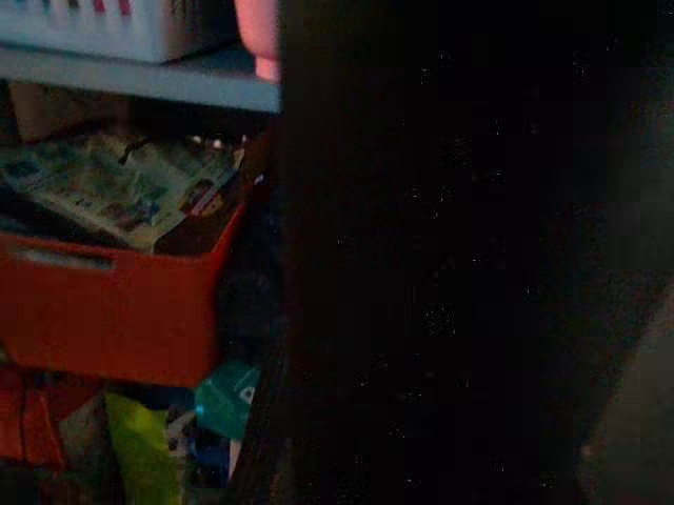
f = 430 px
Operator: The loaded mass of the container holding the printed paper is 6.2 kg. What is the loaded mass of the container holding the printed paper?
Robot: The loaded mass of that container is 6.2 kg.
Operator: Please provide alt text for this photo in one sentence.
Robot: A dimly lit view of shelved storage containers and assorted packages on the left, with deep shadow covering most of the right side.
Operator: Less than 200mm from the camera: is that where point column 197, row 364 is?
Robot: No
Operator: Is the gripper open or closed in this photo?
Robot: The state of the gripper cannot be determined, because no gripper jaws can be clearly made out in the dark image.
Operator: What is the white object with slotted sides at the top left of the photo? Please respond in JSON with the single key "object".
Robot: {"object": "plastic basket"}
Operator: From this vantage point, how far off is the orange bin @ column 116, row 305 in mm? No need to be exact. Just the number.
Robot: 383
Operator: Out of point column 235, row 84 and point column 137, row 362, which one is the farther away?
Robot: point column 137, row 362
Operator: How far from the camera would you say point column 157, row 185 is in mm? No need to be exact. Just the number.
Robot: 465
